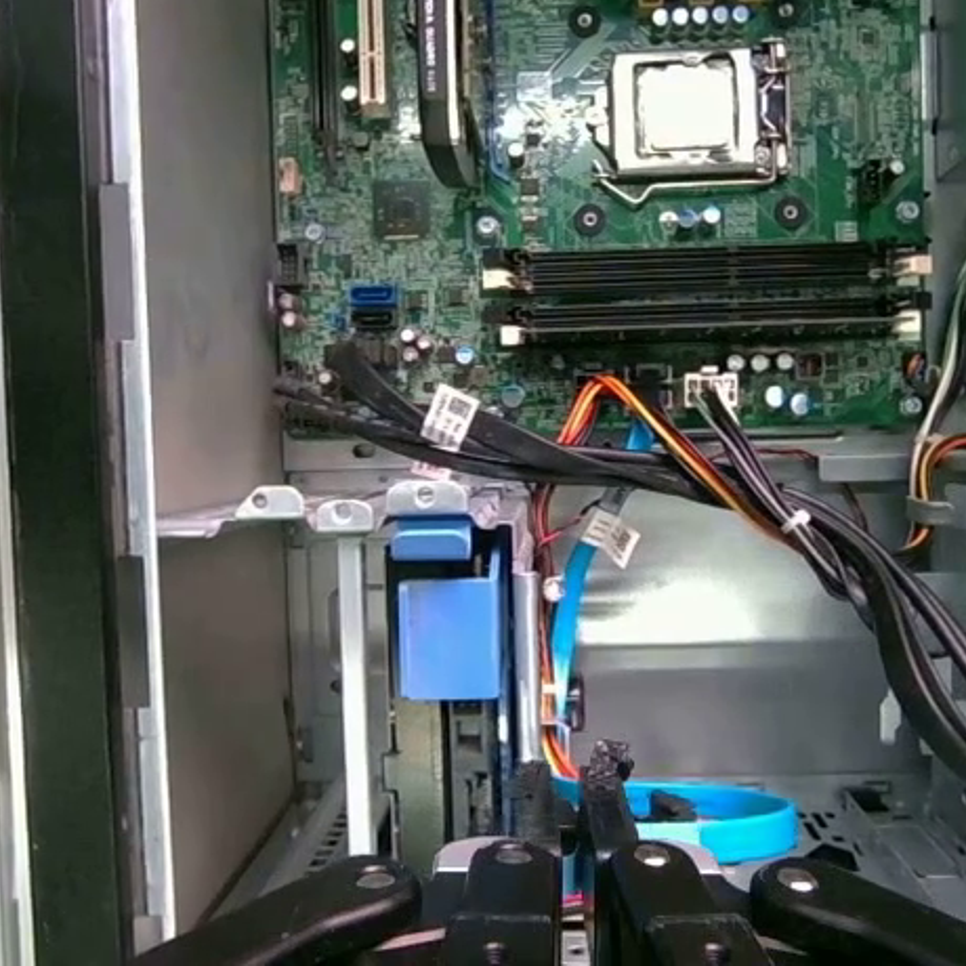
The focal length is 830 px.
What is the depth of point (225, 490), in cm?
26.5
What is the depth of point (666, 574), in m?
0.335
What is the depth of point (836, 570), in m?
0.254
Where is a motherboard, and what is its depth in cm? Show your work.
Location: (561, 169)
Edges: (278, 195), (925, 195)
Size in the image = 925 - 278 = 647 px
True size ≈ 24.3 cm
Distance from the camera = focal length × true size / size in the image = 830 × 24.3 / 647 = 31.2 cm
